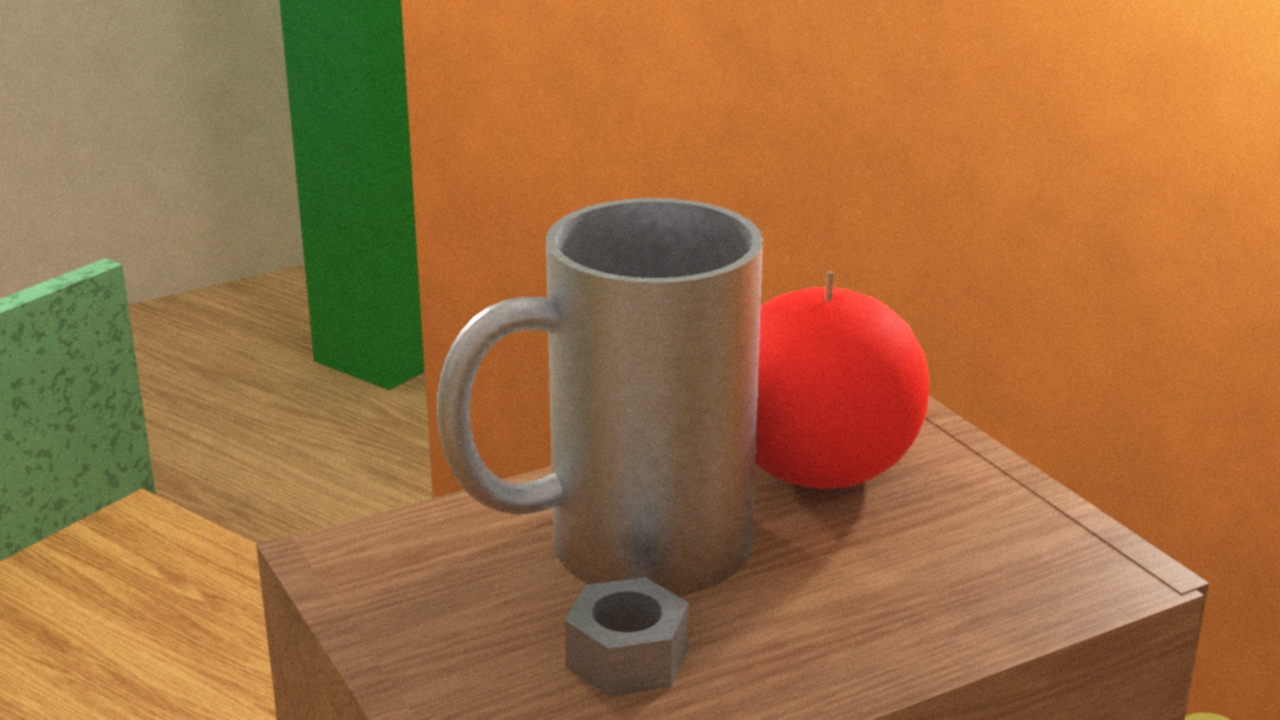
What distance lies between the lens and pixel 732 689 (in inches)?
19.49

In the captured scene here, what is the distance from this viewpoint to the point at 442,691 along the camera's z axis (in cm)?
49.4

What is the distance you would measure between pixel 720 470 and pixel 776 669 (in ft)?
0.204

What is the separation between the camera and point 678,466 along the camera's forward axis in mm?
516

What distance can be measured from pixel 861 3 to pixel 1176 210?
262 millimetres

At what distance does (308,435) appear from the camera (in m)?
2.861

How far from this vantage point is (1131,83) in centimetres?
111.3

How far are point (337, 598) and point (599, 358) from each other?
115 mm

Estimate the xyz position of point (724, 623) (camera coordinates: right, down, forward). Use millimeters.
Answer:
(26, 80, 524)

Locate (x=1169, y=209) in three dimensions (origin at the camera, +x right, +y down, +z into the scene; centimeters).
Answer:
(34.6, -9.8, 112.9)

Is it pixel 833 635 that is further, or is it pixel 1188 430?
pixel 1188 430

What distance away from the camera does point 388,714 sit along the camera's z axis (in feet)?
1.589

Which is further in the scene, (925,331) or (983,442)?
(925,331)

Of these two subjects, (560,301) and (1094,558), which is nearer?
(560,301)

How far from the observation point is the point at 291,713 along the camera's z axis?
571 millimetres

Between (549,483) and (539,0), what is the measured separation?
2.991 ft

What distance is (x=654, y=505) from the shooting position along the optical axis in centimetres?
52.1
